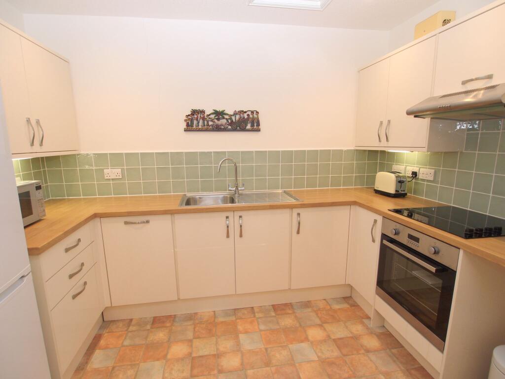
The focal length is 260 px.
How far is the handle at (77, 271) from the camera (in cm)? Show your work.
Opposite edges: (69, 278), (84, 263)
Actual size ≈ 13.4 cm
Apparent size = √((84 − 69)² + (278 − 263)²) = 21 px
Distance = focal length × actual size / apparent size = 260 × 13.4 / 21 = 165.9 cm
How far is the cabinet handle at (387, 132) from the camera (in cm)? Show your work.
Opposite edges: (388, 119), (386, 141)
Actual size ≈ 18.4 cm
Apparent size = √((388 − 386)² + (141 − 119)²) = 22 px
Distance = focal length × actual size / apparent size = 260 × 18.4 / 22 = 217.5 cm
